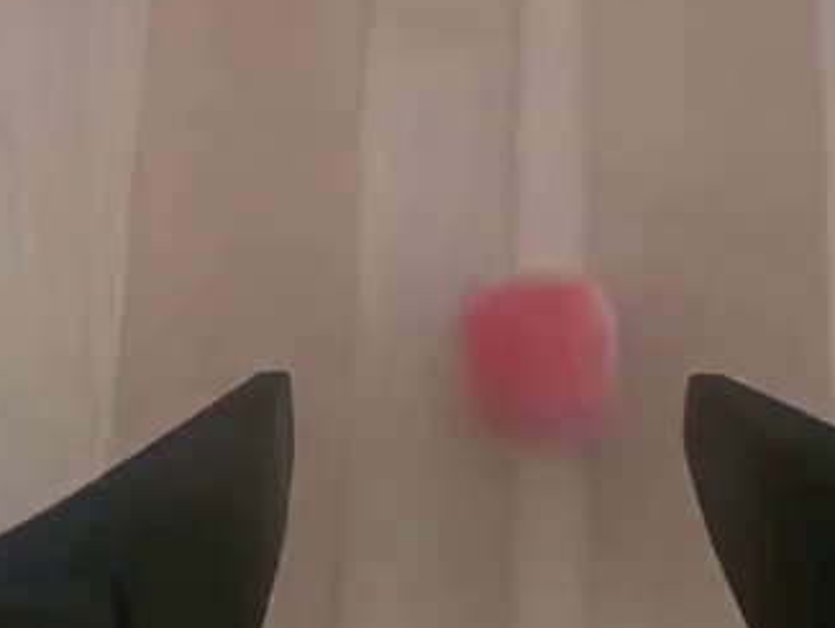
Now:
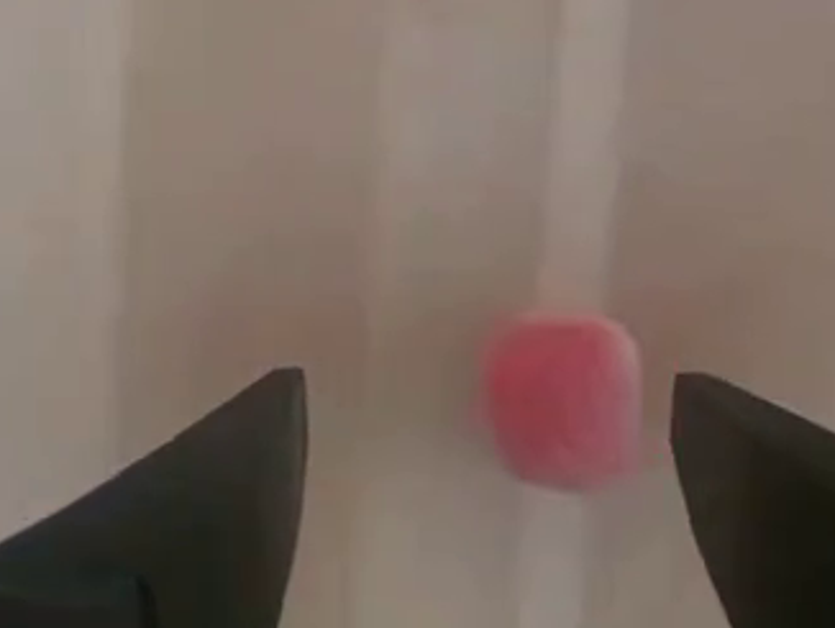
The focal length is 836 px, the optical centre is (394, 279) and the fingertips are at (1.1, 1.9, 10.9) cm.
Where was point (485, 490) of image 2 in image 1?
[474, 465]
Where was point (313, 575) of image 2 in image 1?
[303, 565]
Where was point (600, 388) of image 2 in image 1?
[580, 341]
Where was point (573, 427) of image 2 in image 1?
[556, 379]
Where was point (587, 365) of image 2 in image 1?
[566, 322]
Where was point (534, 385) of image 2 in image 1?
[514, 343]
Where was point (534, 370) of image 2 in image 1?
[513, 329]
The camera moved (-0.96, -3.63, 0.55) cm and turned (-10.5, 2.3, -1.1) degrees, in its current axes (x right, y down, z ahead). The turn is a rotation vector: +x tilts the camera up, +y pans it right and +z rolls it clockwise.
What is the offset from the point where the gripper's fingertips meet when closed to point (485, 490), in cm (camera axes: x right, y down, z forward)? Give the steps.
In image 1: (474, 465)
Lens distortion: small
With the camera's turn undone = (474, 465) rotated by (10.5, -2.3, 1.1) degrees = (437, 310)
Shift in y = 310 - 490 = -180 px
Pixels from centre = 310 - 279 = 31 px
Depth = (focal length * move down - pixels from centre * move ahead) / shift = (836 * (-3.63) - 31 * 0.55) / (-180) = (-3034.68 - 17.05) / (-180) = -3051.73 / (-180) = 17.0 cm
Right of the camera = (x - centre x) * depth / focal length = (485 - 394) * 17.0 / 836 = 1.9 cm
Down from the camera = (y - centre y) * depth / focal length = (490 - 279) * 17.0 / 836 = 4.3 cm
From the fingertips = (right, down, depth) - fingertips = (1.9, 4.3, 17.0) - (1.1, 1.9, 10.9) = (0.8, 2.4, 6.1) cm
Between the fingers? no
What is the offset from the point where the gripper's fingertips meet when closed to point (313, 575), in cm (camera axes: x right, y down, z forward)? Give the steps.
In image 1: (303, 565)
Lens distortion: small
With the camera's turn undone = (303, 565) rotated by (10.5, -2.3, 1.1) degrees = (270, 401)
Shift in y = 401 - 575 = -174 px
Pixels from centre = 401 - 279 = 122 px
Depth = (focal length * move down - pixels from centre * move ahead) / shift = (836 * (-3.63) - 122 * 0.55) / (-174) = (-3034.68 - 67.1) / (-174) = -3101.78 / (-174) = 17.8 cm
Right of the camera = (x - centre x) * depth / focal length = (313 - 394) * 17.8 / 836 = -1.7 cm
Down from the camera = (y - centre y) * depth / focal length = (575 - 279) * 17.8 / 836 = 6.3 cm
From the fingertips = (right, down, depth) - fingertips = (-1.7, 6.3, 17.8) - (1.1, 1.9, 10.9) = (-2.8, 4.4, 6.9) cm
Between the fingers? no
